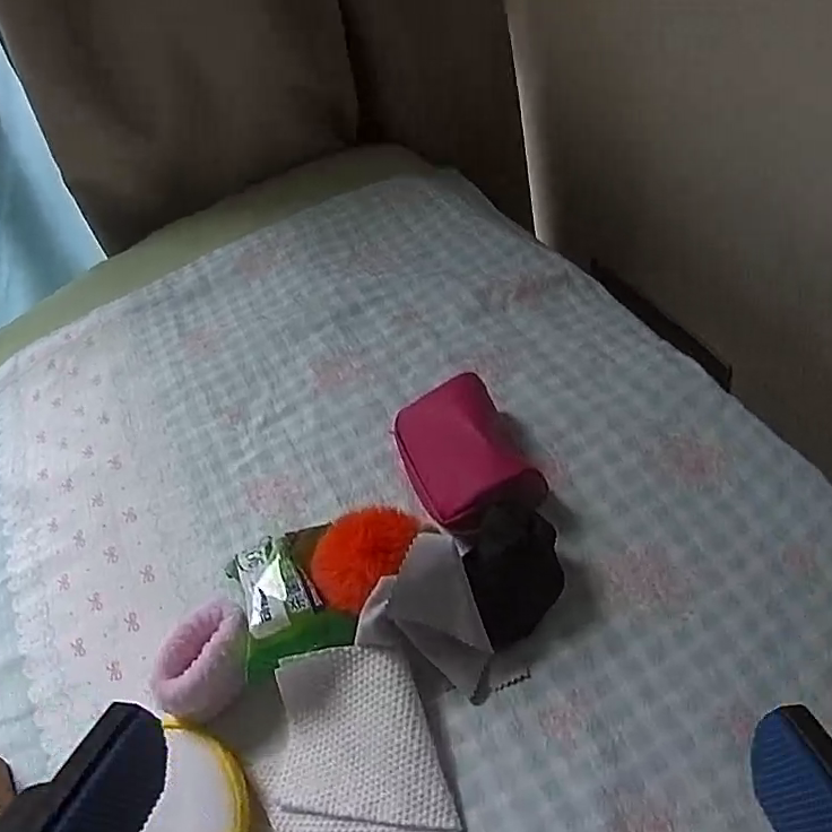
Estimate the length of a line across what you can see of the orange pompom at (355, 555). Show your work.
Physical size ≈ 6.4 cm
Opposite edges: (320, 593), (398, 511)
Apparent size = √((398 - 320)² + (593 - 511)²) = 113 px
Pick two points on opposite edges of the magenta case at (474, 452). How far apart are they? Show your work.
Physical size ≈ 6.7 cm
Opposite edges: (415, 491), (507, 432)
Apparent size = √((507 - 415)² + (491 - 432)²) = 109 px
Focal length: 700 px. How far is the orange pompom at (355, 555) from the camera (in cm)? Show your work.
Distance = focal length · physical size / apparent size = 700 · 6.4 / 113 = 39.6 cm
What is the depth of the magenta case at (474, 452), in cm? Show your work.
Distance = focal length · physical size / apparent size = 700 · 6.7 / 109 = 43.0 cm
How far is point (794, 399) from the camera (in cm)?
62.9
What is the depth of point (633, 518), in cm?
42.3
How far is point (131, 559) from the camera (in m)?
0.476
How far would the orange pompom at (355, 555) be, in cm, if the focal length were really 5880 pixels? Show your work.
Distance = focal length · physical size / apparent size = 5880 · 6.4 / 113 = 333.0 cm
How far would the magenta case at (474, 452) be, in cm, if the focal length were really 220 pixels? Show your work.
Distance = focal length · physical size / apparent size = 220 · 6.7 / 109 = 13.5 cm
